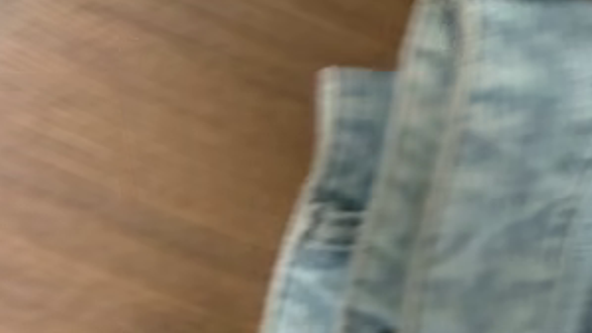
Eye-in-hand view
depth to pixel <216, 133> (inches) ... 7.2
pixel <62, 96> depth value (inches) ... 7.0
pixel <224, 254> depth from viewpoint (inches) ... 7.3
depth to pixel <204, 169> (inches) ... 7.2
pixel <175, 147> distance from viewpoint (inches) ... 7.2
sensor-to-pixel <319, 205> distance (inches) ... 7.4
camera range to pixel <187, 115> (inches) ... 7.2
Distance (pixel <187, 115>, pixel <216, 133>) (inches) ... 0.4
